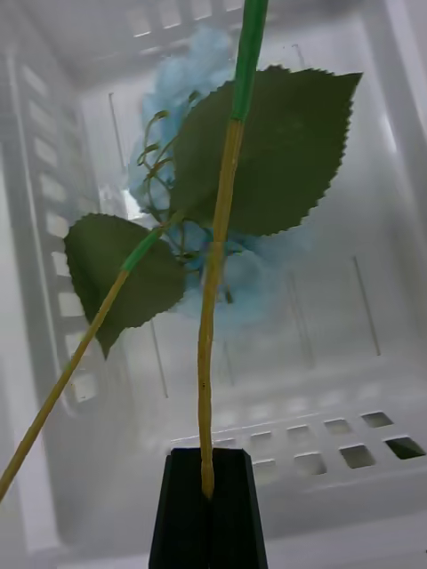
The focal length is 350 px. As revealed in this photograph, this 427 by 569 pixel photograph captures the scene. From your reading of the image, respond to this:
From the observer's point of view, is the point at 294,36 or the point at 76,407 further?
the point at 294,36

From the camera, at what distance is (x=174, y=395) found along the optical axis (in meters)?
0.261

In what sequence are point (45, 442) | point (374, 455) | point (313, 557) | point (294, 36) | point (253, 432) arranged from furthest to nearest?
point (294, 36)
point (253, 432)
point (374, 455)
point (45, 442)
point (313, 557)

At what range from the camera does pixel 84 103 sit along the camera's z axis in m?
0.291

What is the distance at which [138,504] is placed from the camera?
0.184 meters

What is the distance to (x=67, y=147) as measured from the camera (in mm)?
253

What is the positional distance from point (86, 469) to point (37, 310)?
91 millimetres

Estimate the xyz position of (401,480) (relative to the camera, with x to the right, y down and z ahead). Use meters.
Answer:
(0.089, 0.092, 0.162)

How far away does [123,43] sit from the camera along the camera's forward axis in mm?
274

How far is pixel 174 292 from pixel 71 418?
0.299ft

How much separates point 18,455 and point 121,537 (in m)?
0.061

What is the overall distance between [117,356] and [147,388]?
33 mm

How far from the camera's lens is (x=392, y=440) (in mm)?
199

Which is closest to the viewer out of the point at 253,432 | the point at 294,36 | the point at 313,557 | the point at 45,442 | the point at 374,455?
the point at 313,557

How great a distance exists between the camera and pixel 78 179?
0.856 ft

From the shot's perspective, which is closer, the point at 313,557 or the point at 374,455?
the point at 313,557

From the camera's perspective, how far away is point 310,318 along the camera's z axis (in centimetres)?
25.8

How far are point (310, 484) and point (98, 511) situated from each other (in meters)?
0.109

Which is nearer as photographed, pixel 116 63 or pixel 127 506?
pixel 127 506

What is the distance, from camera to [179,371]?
26.3 cm

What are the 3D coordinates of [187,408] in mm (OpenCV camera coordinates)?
(-18, 92, 259)

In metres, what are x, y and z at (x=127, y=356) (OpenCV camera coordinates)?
(-0.064, 0.055, 0.266)

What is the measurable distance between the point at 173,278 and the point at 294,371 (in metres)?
0.116
